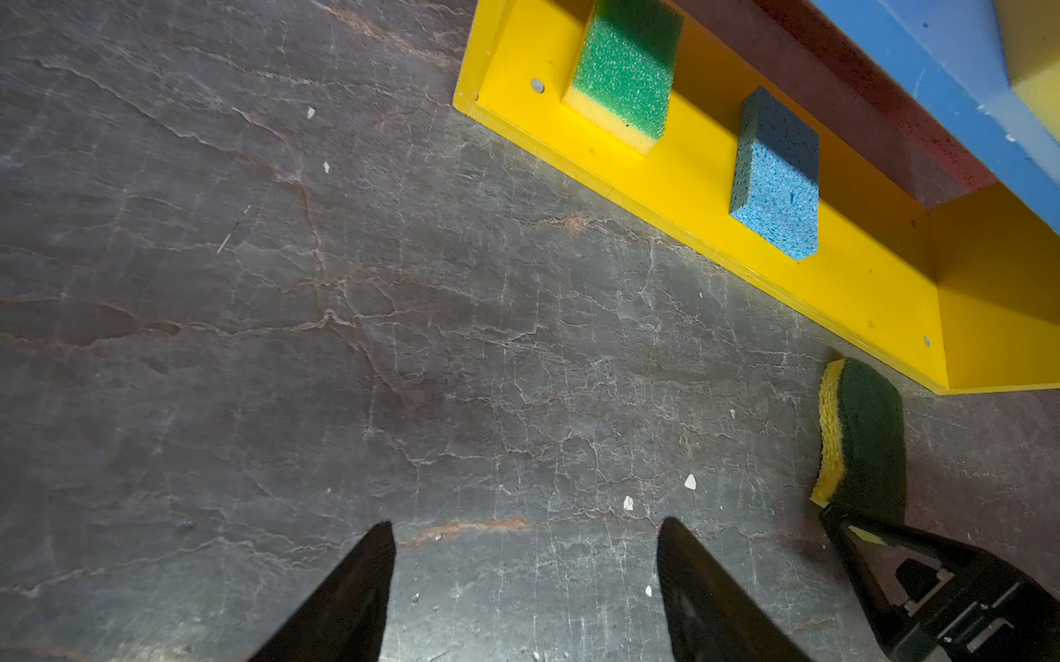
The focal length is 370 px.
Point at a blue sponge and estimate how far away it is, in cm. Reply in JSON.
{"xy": [778, 153], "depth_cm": 30.0}
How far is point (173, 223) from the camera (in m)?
0.159
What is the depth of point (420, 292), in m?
0.194
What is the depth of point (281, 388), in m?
0.162
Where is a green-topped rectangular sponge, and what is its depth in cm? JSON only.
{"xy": [620, 86], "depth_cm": 23.8}
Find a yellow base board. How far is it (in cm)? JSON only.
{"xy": [863, 288], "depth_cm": 33.4}
